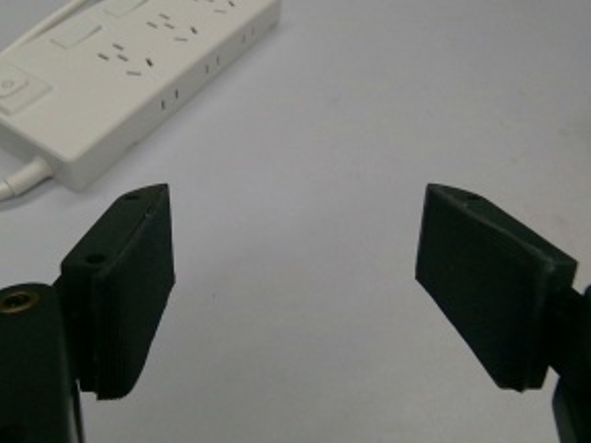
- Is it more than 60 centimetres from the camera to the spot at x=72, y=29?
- No
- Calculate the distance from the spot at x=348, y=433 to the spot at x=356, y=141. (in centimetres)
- My estimate is 16.8 centimetres.
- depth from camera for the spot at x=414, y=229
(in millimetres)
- Roughly 249 millimetres.
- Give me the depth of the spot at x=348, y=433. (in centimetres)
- Its depth is about 18.3 centimetres.
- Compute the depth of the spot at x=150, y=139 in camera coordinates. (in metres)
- I'd estimate 0.250 metres.
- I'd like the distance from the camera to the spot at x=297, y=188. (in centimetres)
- That's 25.0 centimetres.
